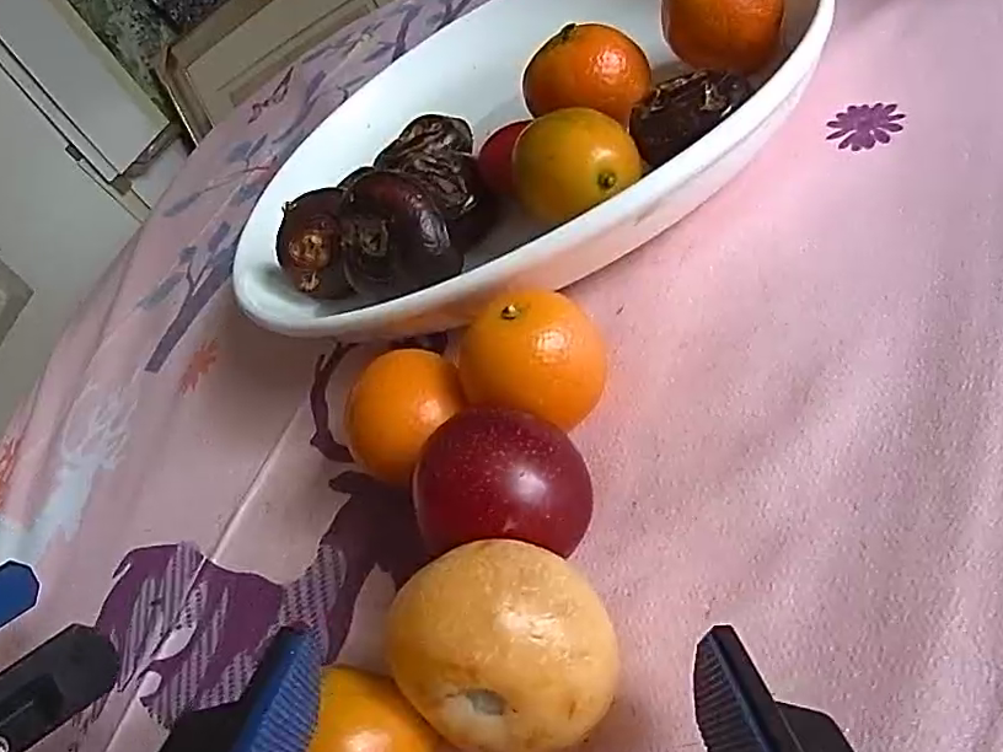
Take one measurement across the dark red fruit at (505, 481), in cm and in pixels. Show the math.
True size ≈ 3.7 cm
Endpoints: (412, 480), (590, 482)
Size in the image = √((590 − 412)² + (482 − 480)²) = 178 px
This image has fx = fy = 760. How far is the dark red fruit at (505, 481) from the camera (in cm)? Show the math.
Depth = focal length × true size / size in the image = 760 × 3.7 / 178 = 15.8 cm
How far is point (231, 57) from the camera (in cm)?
127.4
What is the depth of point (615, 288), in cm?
21.4
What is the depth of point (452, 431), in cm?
16.0
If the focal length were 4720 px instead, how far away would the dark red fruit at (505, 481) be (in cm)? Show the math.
Depth = focal length × true size / size in the image = 4720 × 3.7 / 178 = 98.1 cm
